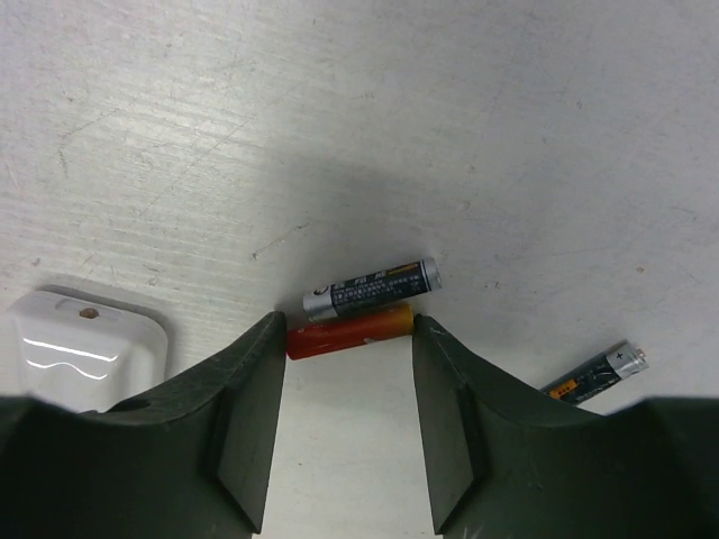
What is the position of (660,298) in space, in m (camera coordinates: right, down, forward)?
(0.097, 0.010, 0.140)

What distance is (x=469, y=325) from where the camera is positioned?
147mm

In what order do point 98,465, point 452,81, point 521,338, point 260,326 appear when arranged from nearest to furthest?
point 98,465
point 452,81
point 260,326
point 521,338

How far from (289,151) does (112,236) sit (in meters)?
0.061

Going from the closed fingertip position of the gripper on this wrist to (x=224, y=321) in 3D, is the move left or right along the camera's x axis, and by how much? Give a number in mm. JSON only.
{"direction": "left", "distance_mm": 42}

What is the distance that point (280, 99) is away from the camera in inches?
4.29

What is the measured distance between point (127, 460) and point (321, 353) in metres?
0.099

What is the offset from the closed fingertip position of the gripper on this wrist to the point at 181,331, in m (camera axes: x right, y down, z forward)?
(-0.058, 0.003, 0.003)

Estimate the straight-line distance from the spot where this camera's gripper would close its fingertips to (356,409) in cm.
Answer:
4.3

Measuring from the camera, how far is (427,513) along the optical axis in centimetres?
21.5

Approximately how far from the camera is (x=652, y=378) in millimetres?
160

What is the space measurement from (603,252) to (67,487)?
13.7 centimetres

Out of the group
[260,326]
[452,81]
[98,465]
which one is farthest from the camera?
[260,326]

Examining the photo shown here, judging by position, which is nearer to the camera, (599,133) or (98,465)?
(98,465)

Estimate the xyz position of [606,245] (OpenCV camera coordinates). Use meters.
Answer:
(0.073, -0.007, 0.129)

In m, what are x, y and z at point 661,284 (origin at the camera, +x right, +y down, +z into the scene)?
(0.095, 0.005, 0.137)

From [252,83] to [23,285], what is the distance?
0.104 metres

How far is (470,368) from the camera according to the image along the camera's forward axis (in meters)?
0.095

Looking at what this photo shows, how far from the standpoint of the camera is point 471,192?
0.399 feet

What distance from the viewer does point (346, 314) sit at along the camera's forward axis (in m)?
0.140

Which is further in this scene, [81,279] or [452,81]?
[81,279]

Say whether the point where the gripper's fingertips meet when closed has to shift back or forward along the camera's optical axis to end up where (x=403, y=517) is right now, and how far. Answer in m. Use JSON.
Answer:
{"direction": "forward", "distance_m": 0.068}

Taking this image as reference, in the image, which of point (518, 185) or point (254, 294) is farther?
point (254, 294)

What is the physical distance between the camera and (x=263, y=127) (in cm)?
11.3

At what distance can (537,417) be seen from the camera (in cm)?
6.4

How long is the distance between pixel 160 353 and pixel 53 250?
4.5 cm

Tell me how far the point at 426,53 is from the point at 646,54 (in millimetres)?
51
